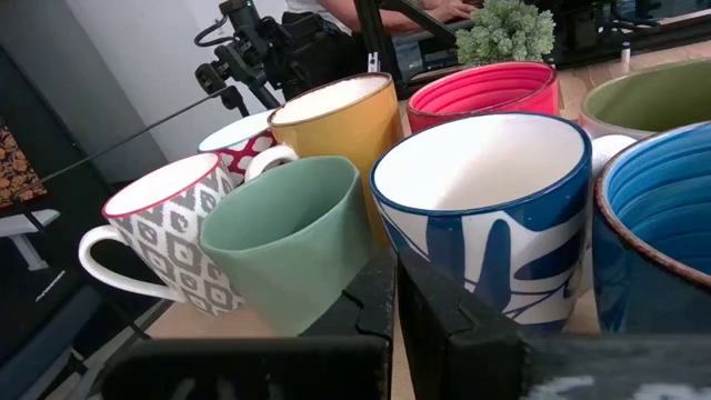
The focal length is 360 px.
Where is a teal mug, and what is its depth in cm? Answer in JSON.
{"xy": [294, 238], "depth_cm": 15.0}
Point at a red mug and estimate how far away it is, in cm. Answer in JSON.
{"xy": [504, 87], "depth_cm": 24.2}
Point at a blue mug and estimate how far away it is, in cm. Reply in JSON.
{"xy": [480, 182], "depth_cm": 18.1}
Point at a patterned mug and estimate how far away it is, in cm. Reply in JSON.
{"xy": [159, 209], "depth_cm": 21.6}
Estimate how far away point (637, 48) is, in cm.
58.7
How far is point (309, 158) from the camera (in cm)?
22.1
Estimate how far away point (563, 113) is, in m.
0.486
